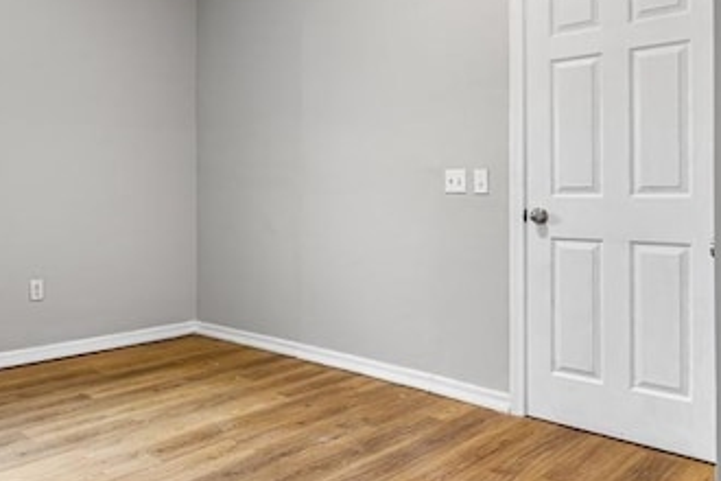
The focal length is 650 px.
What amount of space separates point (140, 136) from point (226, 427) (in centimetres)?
234

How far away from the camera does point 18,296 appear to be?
3.71 metres

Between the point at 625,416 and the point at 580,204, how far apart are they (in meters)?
0.90

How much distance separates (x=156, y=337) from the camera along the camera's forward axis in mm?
4425

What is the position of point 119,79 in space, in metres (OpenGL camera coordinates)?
(-1.62, 1.08, -4.17)

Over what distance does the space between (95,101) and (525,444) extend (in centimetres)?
320

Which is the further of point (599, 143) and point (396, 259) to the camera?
point (396, 259)

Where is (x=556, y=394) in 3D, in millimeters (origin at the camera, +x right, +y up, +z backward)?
(846, -680, -3065)

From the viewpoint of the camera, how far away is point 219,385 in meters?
3.44

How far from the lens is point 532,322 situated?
313 cm

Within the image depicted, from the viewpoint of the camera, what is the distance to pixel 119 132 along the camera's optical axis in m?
4.19

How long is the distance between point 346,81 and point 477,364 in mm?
1706

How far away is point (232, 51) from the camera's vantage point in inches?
173

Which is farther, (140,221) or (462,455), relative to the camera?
(140,221)

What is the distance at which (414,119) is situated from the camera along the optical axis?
347 cm

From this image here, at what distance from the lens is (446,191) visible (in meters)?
3.37

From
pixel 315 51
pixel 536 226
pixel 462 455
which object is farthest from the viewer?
pixel 315 51

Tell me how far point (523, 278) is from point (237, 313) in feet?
6.87

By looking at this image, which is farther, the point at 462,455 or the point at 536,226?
the point at 536,226

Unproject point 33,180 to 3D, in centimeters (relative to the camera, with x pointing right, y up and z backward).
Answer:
(-200, 37, -376)

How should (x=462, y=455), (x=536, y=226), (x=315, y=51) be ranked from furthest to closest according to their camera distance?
(x=315, y=51) → (x=536, y=226) → (x=462, y=455)

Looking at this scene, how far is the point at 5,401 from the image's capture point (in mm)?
3061

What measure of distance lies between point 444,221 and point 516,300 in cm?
53
